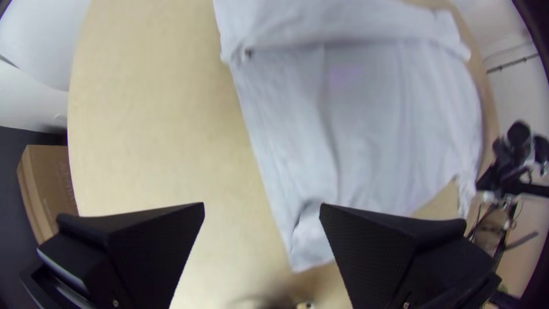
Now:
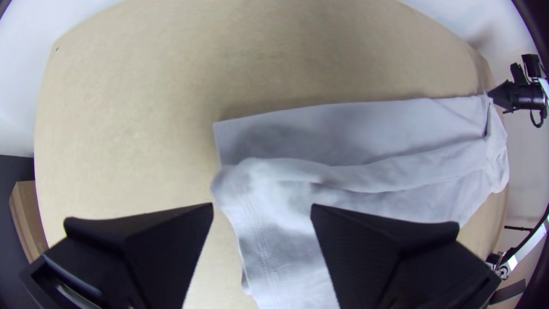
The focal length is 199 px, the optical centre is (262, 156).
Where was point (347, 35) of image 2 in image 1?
out of view
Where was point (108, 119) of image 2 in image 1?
[149, 7]
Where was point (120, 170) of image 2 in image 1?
[153, 24]
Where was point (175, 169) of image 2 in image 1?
[189, 16]
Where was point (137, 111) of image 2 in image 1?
[168, 0]
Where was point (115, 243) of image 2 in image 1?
on the gripper
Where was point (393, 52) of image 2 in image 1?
out of view
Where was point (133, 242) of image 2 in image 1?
on the gripper
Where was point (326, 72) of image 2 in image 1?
out of view
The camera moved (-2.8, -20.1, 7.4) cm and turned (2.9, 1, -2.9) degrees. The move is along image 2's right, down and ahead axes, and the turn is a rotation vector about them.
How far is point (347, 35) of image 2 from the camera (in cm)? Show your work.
In image 1: out of view, so can't triangulate
Depth ≈ 17.1 cm
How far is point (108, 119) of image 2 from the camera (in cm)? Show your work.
In image 1: (149, 7)
Lens distortion: too large to triangulate
Depth ≈ 13.9 cm
